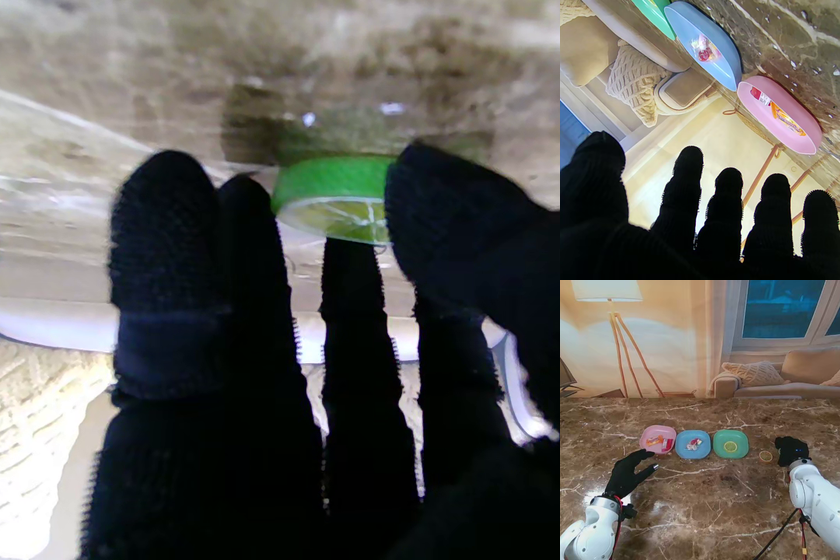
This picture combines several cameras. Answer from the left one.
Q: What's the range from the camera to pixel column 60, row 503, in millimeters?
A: 400 millimeters
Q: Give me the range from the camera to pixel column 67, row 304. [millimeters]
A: 440 millimeters
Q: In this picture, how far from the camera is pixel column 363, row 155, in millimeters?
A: 91 millimeters
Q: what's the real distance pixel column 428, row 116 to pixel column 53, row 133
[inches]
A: 3.2 inches
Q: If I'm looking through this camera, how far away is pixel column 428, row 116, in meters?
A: 0.065 meters
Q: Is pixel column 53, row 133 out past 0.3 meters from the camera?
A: No
